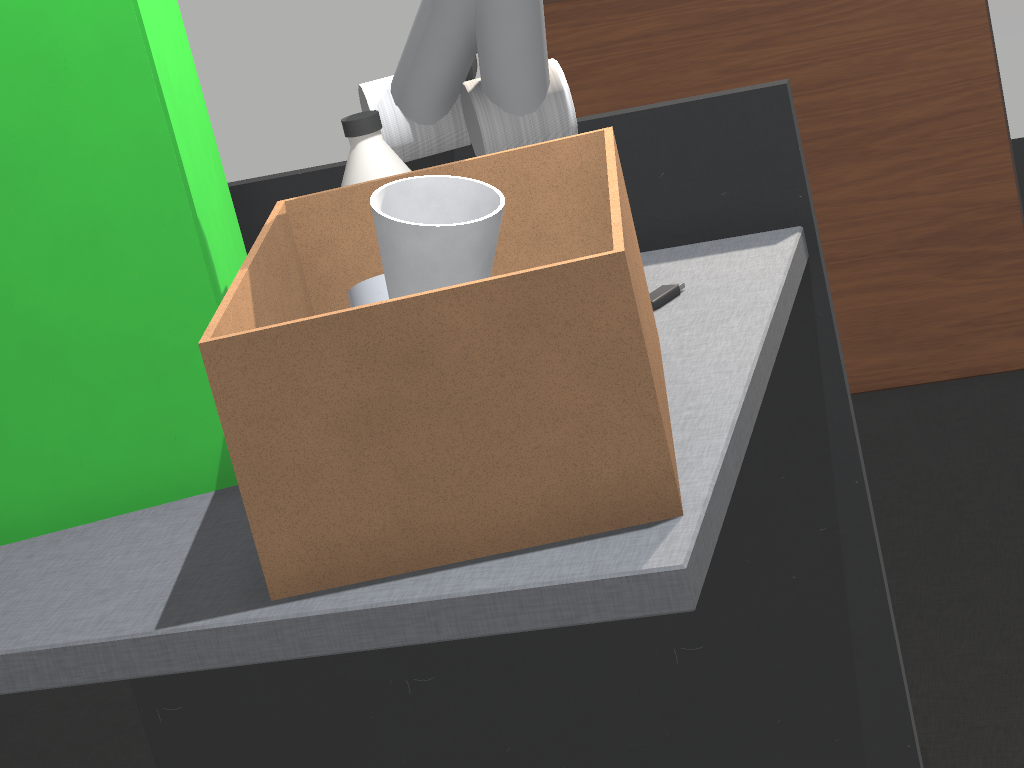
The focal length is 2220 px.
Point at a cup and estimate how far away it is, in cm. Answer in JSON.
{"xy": [435, 245], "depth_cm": 146.6}
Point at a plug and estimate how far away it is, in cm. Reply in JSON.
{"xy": [665, 294], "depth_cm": 179.9}
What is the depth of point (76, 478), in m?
1.595
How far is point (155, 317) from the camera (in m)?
1.570
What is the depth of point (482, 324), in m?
1.318
